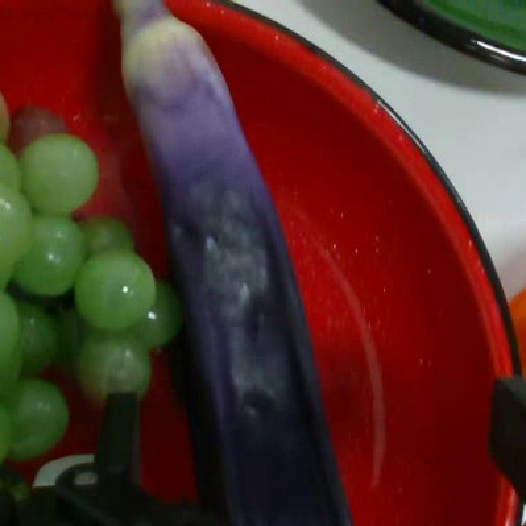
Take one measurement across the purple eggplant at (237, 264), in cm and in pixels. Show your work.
Physical size ≈ 3.2 cm
Endpoints: (172, 278), (290, 253)
Size in pixels = √((290 - 172)² + (278 - 253)²) = 121 px
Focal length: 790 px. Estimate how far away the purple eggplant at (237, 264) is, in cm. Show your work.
Distance = focal length × physical size / size in pixels = 790 × 3.2 / 121 = 20.9 cm
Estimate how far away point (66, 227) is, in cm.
20.3
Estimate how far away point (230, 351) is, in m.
0.20
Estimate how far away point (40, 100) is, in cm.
23.6
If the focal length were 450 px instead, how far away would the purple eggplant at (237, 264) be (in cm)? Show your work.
Distance = focal length × physical size / size in pixels = 450 × 3.2 / 121 = 11.9 cm
